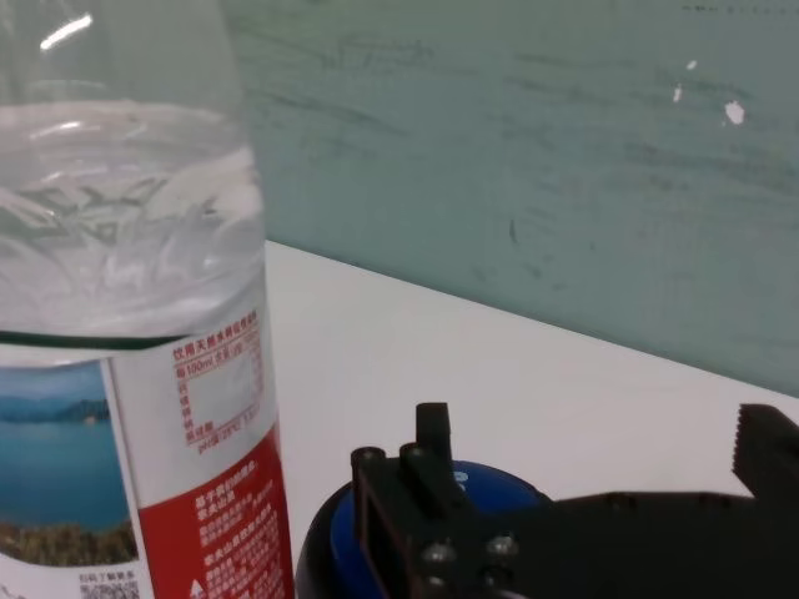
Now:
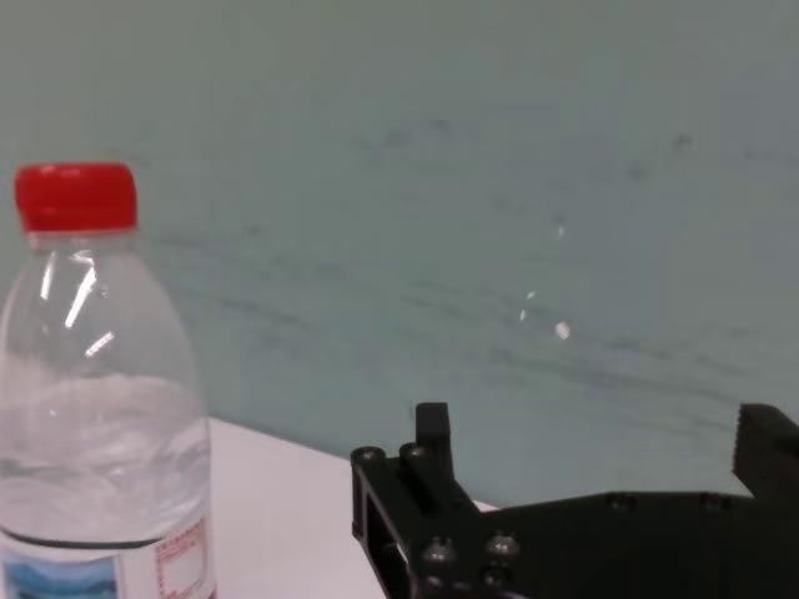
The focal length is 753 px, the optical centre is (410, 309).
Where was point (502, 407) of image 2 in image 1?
[635, 222]
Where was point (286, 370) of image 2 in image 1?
[357, 185]
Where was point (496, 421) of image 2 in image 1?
[625, 240]
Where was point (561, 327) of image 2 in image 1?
[732, 109]
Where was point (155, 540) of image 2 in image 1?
[172, 339]
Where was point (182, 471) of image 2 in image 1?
[214, 228]
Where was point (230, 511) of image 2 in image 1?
[295, 343]
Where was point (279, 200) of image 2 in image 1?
out of view
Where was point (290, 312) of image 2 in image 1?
[361, 111]
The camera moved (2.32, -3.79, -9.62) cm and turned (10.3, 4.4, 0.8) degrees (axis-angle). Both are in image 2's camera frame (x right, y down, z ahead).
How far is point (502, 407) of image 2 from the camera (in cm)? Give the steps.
Match in image 1: (635, 222)
Lens distortion: small
With the camera's turn undone = (635, 222) rotated by (-10.3, -4.4, -0.8) degrees = (572, 356)
Parallax in x = 572 - 502 = 70 px
Pixels from centre = 572 - 410 = 162 px
Depth = (focal length · move right - pixels from centre · move ahead) / parallax = (753 · 2.32 - 162 · (-9.62)) / 70 = (1746.96 - (-1558.44)) / 70 = 3305.4 / 70 = 47.2 cm
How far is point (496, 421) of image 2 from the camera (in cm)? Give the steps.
Match in image 1: (625, 240)
Lens distortion: small
With the camera's turn undone = (625, 240) rotated by (-10.3, -4.4, -0.8) degrees = (563, 373)
Parallax in x = 563 - 496 = 67 px
Pixels from centre = 563 - 410 = 153 px
Depth = (focal length · move right - pixels from centre · move ahead) / parallax = (753 · 2.32 - 153 · (-9.62)) / 67 = (1746.96 - (-1471.86)) / 67 = 3218.82 / 67 = 48.0 cm
